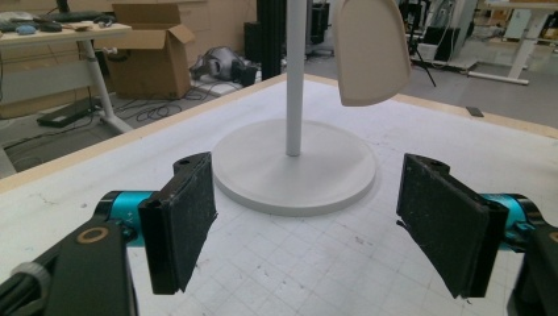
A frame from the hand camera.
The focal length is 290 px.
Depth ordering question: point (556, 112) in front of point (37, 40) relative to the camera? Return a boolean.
False
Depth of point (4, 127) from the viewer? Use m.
1.85 metres
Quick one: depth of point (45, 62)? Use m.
1.76 metres
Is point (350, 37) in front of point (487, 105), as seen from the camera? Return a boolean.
True
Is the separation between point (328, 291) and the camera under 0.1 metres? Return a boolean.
False
